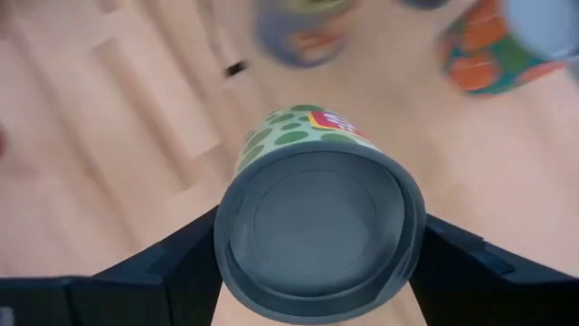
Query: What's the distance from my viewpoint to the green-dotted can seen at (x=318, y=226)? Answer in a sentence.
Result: It's about 9 centimetres away.
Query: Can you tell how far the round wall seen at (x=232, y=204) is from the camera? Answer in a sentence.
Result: The camera is 8 centimetres from the round wall seen at (x=232, y=204).
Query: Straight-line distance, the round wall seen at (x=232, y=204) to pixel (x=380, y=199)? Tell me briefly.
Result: 4 centimetres or so.
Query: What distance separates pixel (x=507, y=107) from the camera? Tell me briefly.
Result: Roughly 20 centimetres.
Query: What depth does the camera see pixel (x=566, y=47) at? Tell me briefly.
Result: 15 centimetres from the camera.
